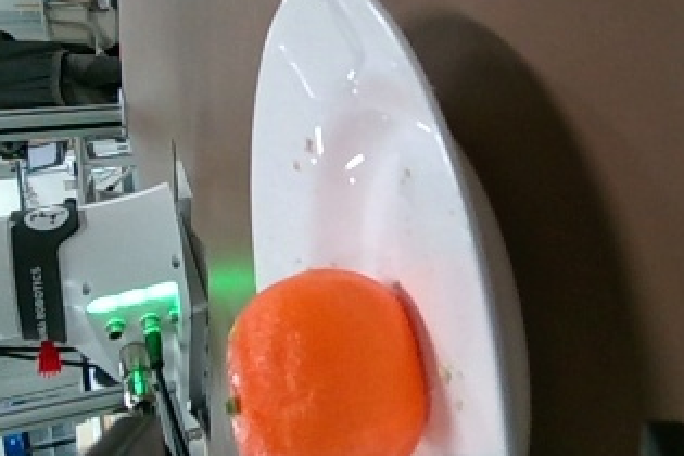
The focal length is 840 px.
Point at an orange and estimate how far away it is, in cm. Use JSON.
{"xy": [326, 383], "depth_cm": 25.2}
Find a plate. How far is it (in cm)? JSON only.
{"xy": [365, 187], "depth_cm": 30.6}
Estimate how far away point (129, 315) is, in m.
0.77
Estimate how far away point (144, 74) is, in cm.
107.2
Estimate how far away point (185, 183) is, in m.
0.82
